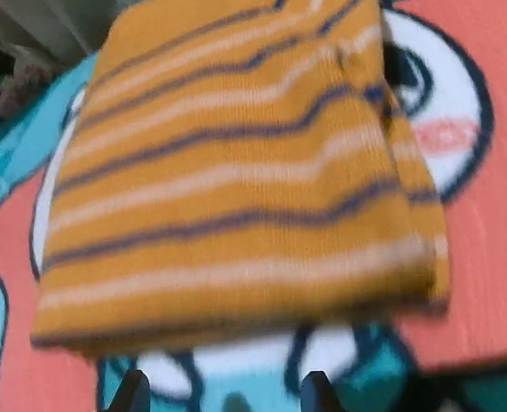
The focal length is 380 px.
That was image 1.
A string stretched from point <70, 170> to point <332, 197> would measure 14.6 centimetres.
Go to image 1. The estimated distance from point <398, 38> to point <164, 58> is 14.4 centimetres.
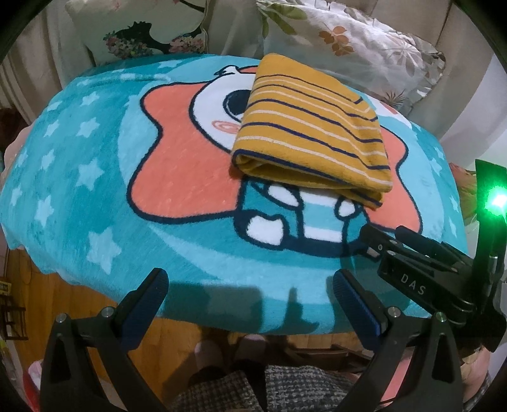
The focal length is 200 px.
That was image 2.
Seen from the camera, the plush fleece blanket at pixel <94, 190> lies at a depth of 19.3 centimetres.
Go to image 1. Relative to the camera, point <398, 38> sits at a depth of 21.8 centimetres.
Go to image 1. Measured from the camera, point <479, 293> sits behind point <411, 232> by 2.6 centimetres.
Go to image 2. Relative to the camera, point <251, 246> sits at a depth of 19.5 centimetres.
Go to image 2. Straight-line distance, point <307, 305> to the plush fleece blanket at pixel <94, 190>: 28.8 centimetres.
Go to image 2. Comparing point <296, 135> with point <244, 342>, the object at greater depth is point <244, 342>.
